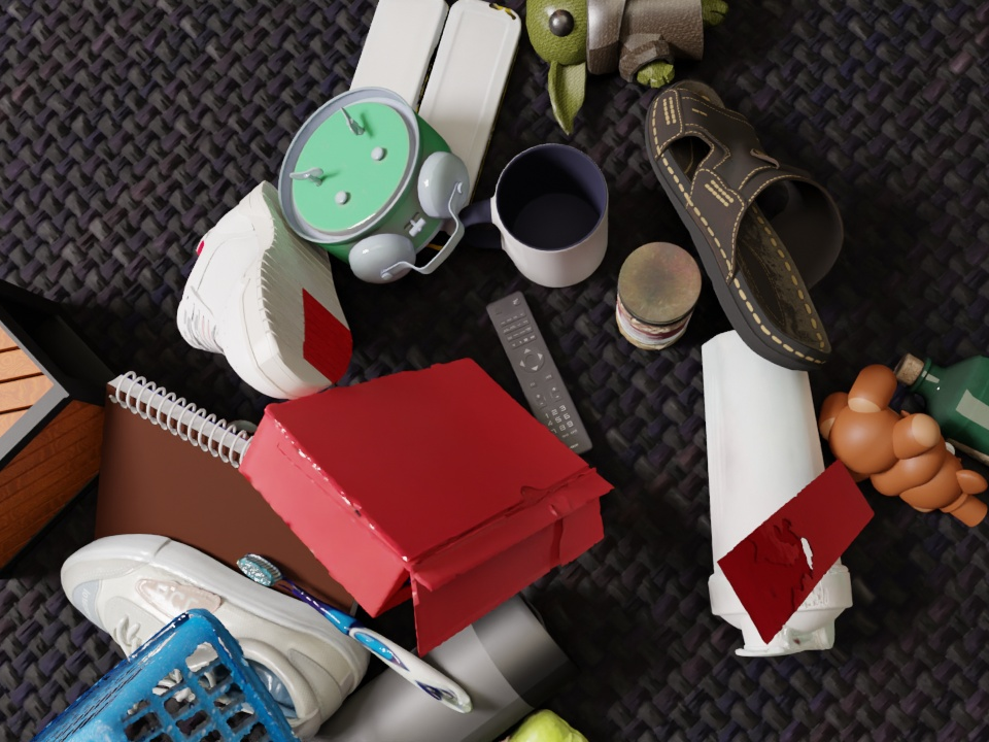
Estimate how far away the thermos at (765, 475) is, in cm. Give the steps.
Opposite edges: (734, 331), (742, 656)
Real size across the line of sight ≈ 22.8 cm
Size in the image = sqrt((742 - 734)^2 + (656 - 331)^2) = 325 px
Focal length ≈ 950 px
Distance = focal length * real size / size in the image = 950 * 22.8 / 325 = 66.6 cm
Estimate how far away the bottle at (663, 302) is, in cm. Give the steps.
Opposite edges: (658, 242), (658, 350)
Real size across the line of sight ≈ 7.8 cm
Size in the image = 350 - 242 = 108 px
Distance = focal length * real size / size in the image = 950 * 7.8 / 108 = 68.6 cm
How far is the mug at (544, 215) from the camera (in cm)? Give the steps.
Opposite edges: (461, 215), (608, 215)
Real size across the line of sight ≈ 10.9 cm
Size in the image = 608 - 461 = 147 px
Distance = focal length * real size / size in the image = 950 * 10.9 / 147 = 70.4 cm
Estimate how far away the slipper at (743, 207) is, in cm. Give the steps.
Opposite edges: (685, 80), (824, 363)
Real size across the line of sight ≈ 21.9 cm
Size in the image = sqrt((824 - 685)^2 + (363 - 80)^2) = 315 px
Distance = focal length * real size / size in the image = 950 * 21.9 / 315 = 66.0 cm
